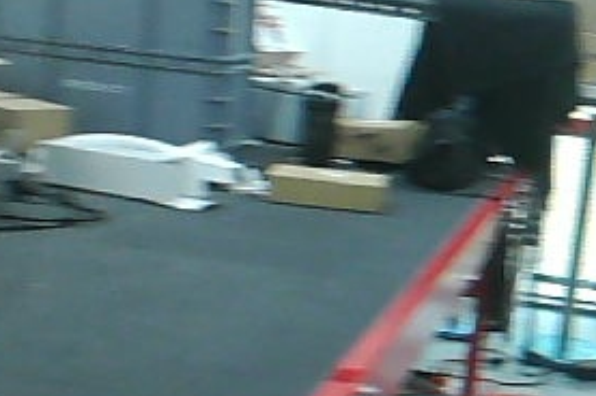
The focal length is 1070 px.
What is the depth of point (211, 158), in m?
2.026
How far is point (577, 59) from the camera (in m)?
2.456
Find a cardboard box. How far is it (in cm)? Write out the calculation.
Location: (295, 184)
Opposite edges: (273, 181), (388, 195)
Apparent size = √((388 − 273)² + (195 − 181)²) = 116 px
Real size ≈ 21.9 cm
Depth = focal length × real size ÷ apparent size = 1070 × 21.9 ÷ 116 = 202.0 cm
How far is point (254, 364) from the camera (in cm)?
114.3
